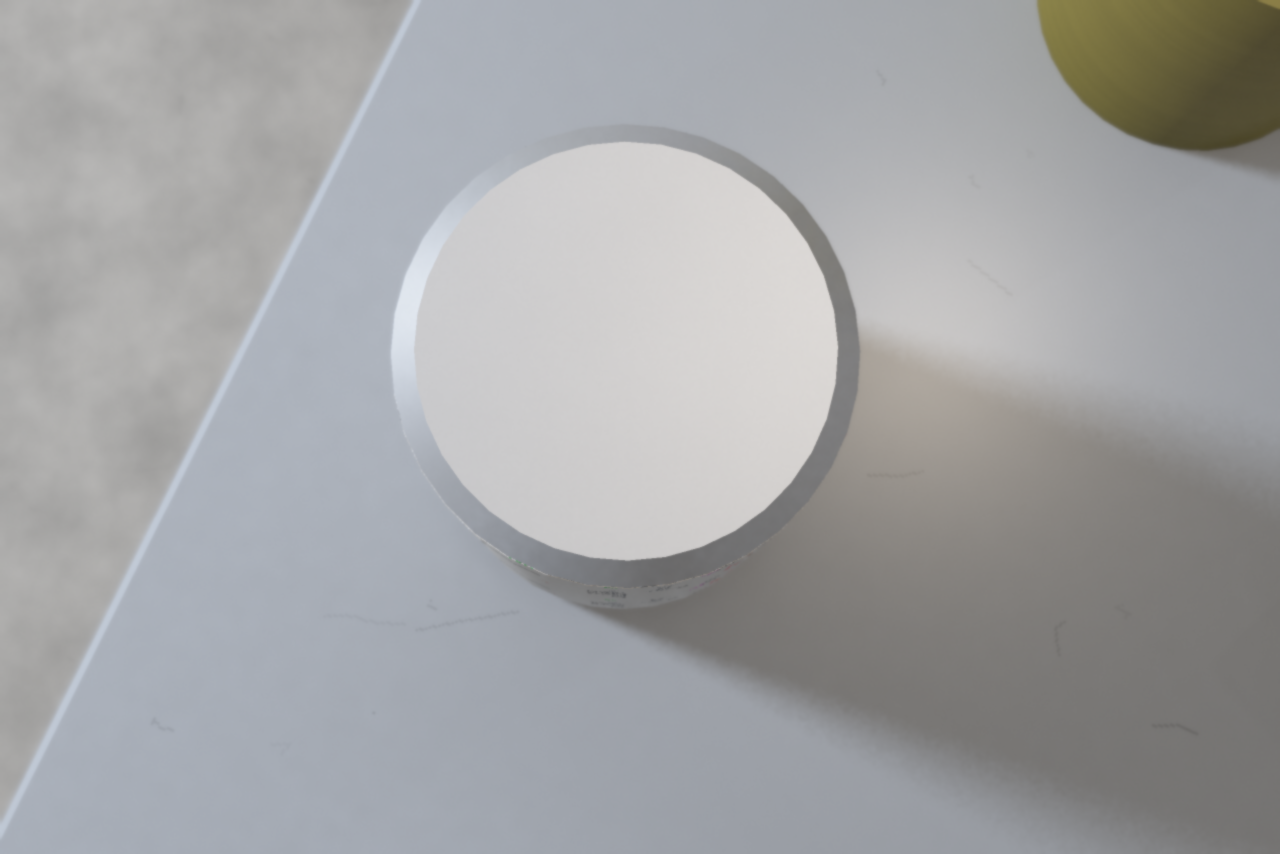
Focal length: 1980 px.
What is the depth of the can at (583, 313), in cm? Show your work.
Physical size ~ 7.3 cm
Edges: (461, 191), (789, 520)
Size in pixels = sqrt((789 - 461)**2 + (520 - 191)**2) = 465 px
Depth = focal length * physical size / size in pixels = 1980 * 7.3 / 465 = 31.1 cm
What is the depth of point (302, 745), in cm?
40.8
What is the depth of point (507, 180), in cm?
31.1
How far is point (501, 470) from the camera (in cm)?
30.5
